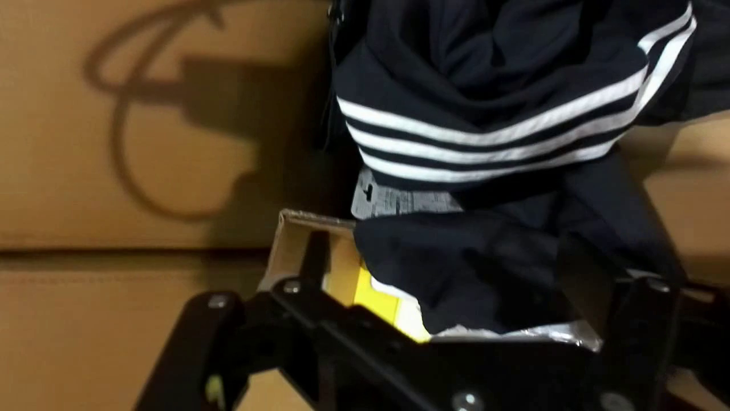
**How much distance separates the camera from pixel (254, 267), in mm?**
365

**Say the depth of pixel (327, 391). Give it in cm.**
9.9

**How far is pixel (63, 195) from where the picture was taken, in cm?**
23.6

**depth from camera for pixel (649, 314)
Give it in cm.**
9.7

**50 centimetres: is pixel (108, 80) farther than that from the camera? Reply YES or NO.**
NO.

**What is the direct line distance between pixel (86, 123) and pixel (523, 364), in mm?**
254

